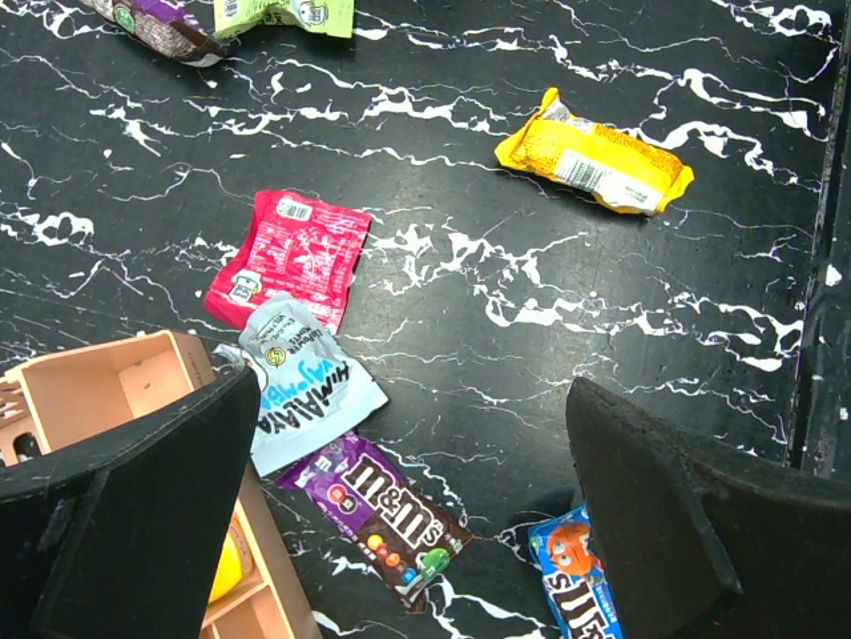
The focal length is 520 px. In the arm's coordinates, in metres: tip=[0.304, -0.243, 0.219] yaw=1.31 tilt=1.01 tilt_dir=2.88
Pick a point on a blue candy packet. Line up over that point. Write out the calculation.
Blue candy packet: pixel (575, 579)
Where the gripper would land: (411, 393)
Gap right in the picture ≈ 0.096 m
Gap up in the picture ≈ -0.107 m
Picture right, in the arm's axes = (cos(yaw), sin(yaw)) = (cos(1.31), sin(1.31)) = (0.258, 0.966)
Picture up, in the arm's axes = (-sin(yaw), cos(yaw)) = (-0.966, 0.258)
Move = gap right × picture right + gap up × picture up = 0.096 × (0.258, 0.966) + (-0.107) × (-0.966, 0.258) = (0.128, 0.065) m
Target = tip + move = (0.304, -0.243) + (0.128, 0.065) = (0.432, -0.178) m
Length of the move = √(0.128² + 0.065²) = 0.144 m
Lined up before the move (within 0.02 m)? 0.144 ≥ 0.02, so no
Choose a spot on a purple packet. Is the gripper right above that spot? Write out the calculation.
Purple packet: pixel (408, 539)
Where the gripper would land: (411, 393)
Gap right in the picture ≈ -0.001 m
Gap up in the picture ≈ -0.090 m
Picture right, in the arm's axes = (cos(yaw), sin(yaw)) = (cos(1.31), sin(1.31)) = (0.258, 0.966)
Picture up, in the arm's axes = (-sin(yaw), cos(yaw)) = (-0.966, 0.258)
Move = gap right × picture right + gap up × picture up = -0.001 × (0.258, 0.966) + (-0.090) × (-0.966, 0.258) = (0.087, -0.024) m
Target = tip + move = (0.304, -0.243) + (0.087, -0.024) = (0.391, -0.267) m
Length of the move = √(0.087² + (-0.024)²) = 0.090 m
Lined up (within 0.02 m)? 0.090 ≥ 0.02, so no
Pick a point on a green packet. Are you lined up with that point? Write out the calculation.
Green packet: pixel (232, 23)
Where the gripper would land: (411, 393)
Gap right in the picture ≈ -0.130 m
Gap up in the picture ≈ 0.257 m
Picture right, in the arm's axes = (cos(yaw), sin(yaw)) = (cos(1.31), sin(1.31)) = (0.258, 0.966)
Picture up, in the arm's axes = (-sin(yaw), cos(yaw)) = (-0.966, 0.258)
Move = gap right × picture right + gap up × picture up = -0.130 × (0.258, 0.966) + 0.257 × (-0.966, 0.258) = (-0.282, -0.059) m
Target = tip + move = (0.304, -0.243) + (-0.282, -0.059) = (0.022, -0.302) m
Length of the move = √((-0.282)² + (-0.059)²) = 0.288 m
Lined up (within 0.02 m)? 0.288 ≥ 0.02, so no
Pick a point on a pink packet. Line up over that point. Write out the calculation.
Pink packet: pixel (302, 245)
Where the gripper would land: (411, 393)
Gap right in the picture ≈ -0.075 m
Gap up in the picture ≈ 0.098 m
Picture right, in the arm's axes = (cos(yaw), sin(yaw)) = (cos(1.31), sin(1.31)) = (0.258, 0.966)
Picture up, in the arm's axes = (-sin(yaw), cos(yaw)) = (-0.966, 0.258)
Move = gap right × picture right + gap up × picture up = -0.075 × (0.258, 0.966) + 0.098 × (-0.966, 0.258) = (-0.114, -0.047) m
Target = tip + move = (0.304, -0.243) + (-0.114, -0.047) = (0.190, -0.290) m
Length of the move = √((-0.114)² + (-0.047)²) = 0.123 m
Lined up before the move (within 0.02 m)? 0.123 ≥ 0.02, so no
